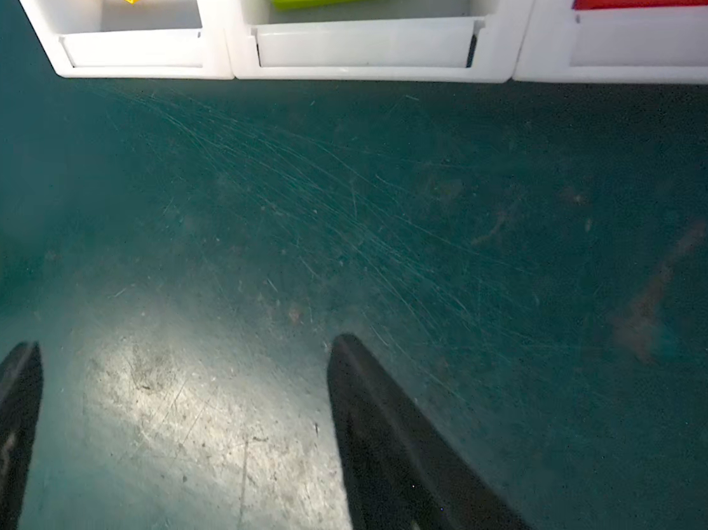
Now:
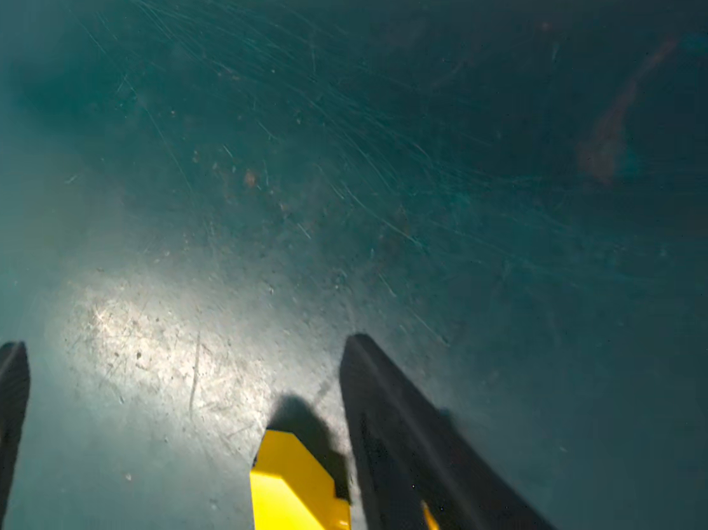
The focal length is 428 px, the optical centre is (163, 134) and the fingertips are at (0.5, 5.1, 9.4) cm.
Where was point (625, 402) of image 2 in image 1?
out of view
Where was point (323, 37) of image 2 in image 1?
[363, 184]
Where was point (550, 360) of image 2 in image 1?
out of view
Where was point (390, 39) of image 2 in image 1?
[429, 194]
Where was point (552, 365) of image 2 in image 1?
out of view
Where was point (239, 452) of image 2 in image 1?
out of view
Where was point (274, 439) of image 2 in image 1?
out of view
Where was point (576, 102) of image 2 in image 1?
[612, 277]
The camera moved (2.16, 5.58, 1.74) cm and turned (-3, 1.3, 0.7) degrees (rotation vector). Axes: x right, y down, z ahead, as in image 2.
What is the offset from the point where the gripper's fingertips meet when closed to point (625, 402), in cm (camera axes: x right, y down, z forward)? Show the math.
Same point in image 1: out of view, so can't triangulate
Depth ~ 15.5 cm
Right of the camera ~ 16.8 cm
Down from the camera ~ 9.1 cm
Offset = (right, down, depth) - fingertips = (16.8, 9.1, 15.5) - (0.5, 5.1, 9.4) = (16.3, 4.0, 6.1) cm
Between the fingers? no
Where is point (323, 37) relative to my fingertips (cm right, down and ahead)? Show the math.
Same point in image 1: (363, 184)
Lens distortion: small, but non-square pixels can throw off triangulation
Depth ~ 20.9 cm
Right of the camera ~ 7.8 cm
Down from the camera ~ -4.4 cm
Offset = (right, down, depth) - fingertips = (7.8, -4.4, 20.9) - (0.5, 5.1, 9.4) = (7.3, -9.5, 11.5) cm
Between the fingers? no
